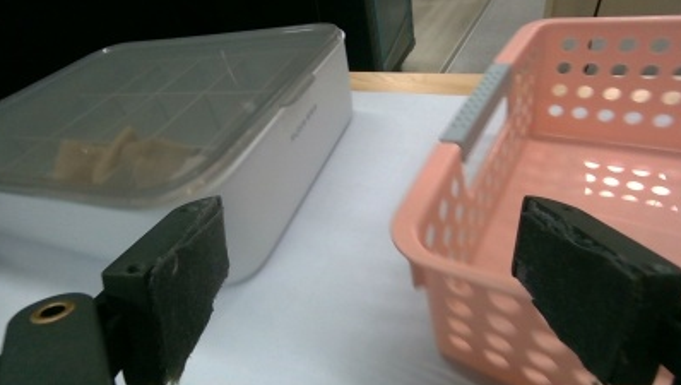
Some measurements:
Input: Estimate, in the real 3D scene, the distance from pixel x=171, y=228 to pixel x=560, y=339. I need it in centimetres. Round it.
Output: about 9 cm
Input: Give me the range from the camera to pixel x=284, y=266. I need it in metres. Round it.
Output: about 0.24 m
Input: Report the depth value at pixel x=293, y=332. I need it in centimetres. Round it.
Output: about 20 cm
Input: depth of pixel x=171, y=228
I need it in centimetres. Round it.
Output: about 8 cm
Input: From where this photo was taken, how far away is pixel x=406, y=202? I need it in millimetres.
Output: about 144 mm
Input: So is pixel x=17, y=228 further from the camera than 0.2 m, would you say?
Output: yes
